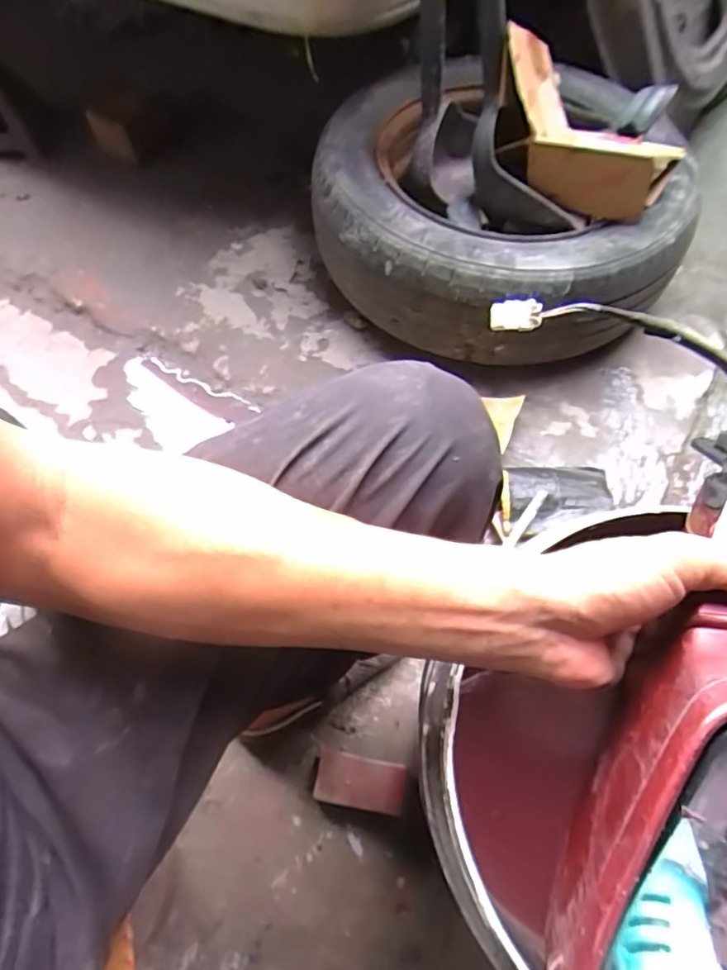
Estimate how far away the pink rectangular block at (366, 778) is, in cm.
64.0
